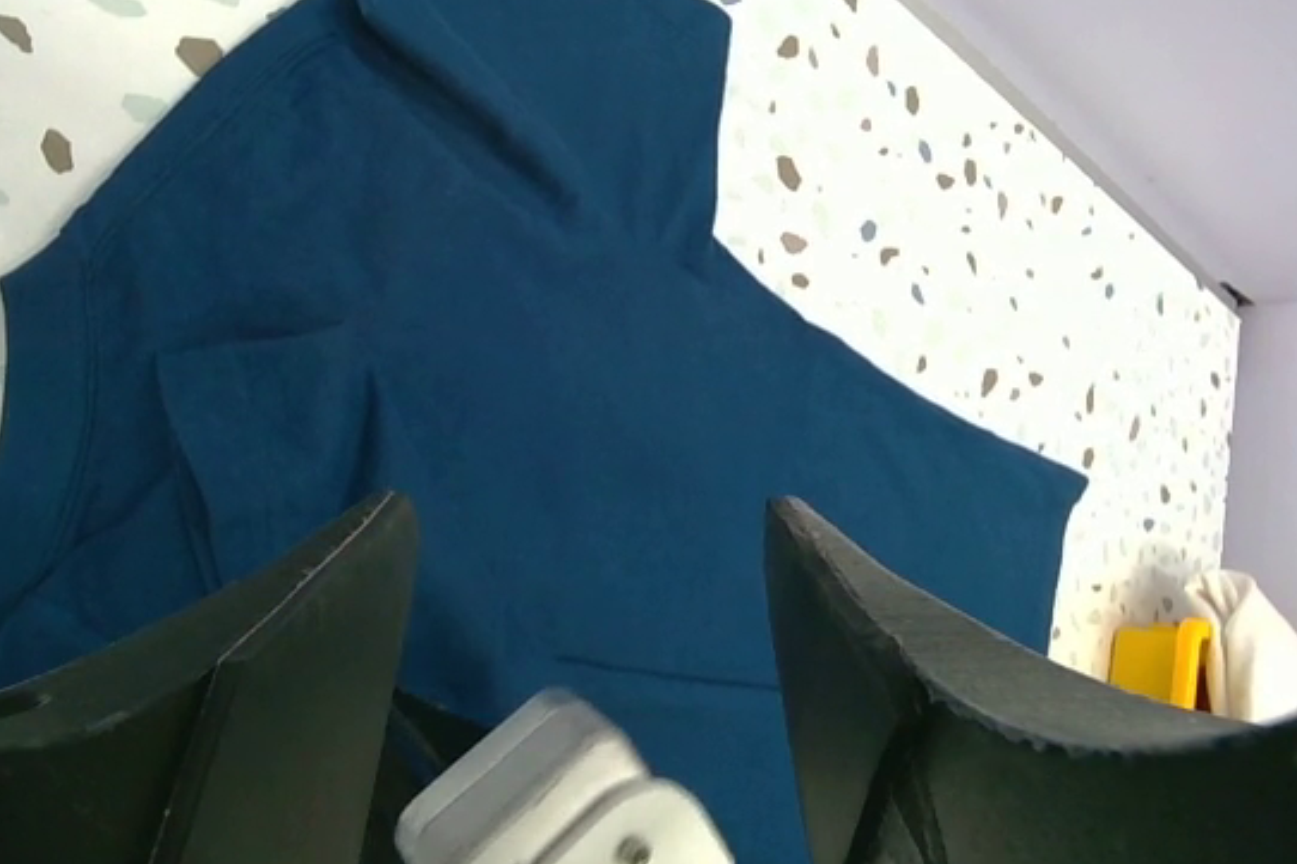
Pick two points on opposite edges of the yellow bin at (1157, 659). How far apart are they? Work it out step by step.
Physical size ≈ 6.3 cm
Edge pixels: (1111, 654), (1204, 664)
Size in the image = √((1204 − 1111)² + (664 − 654)²) = 94 px
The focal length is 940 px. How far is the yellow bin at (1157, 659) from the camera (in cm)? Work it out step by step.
Distance from the camera = focal length × physical size ÷ size in the image = 940 × 6.3 ÷ 94 = 63.0 cm
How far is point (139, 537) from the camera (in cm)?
29.7
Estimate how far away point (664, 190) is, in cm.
44.5
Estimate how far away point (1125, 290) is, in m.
0.742
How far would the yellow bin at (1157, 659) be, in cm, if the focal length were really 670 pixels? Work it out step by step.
Distance from the camera = focal length × physical size ÷ size in the image = 670 × 6.3 ÷ 94 = 44.9 cm
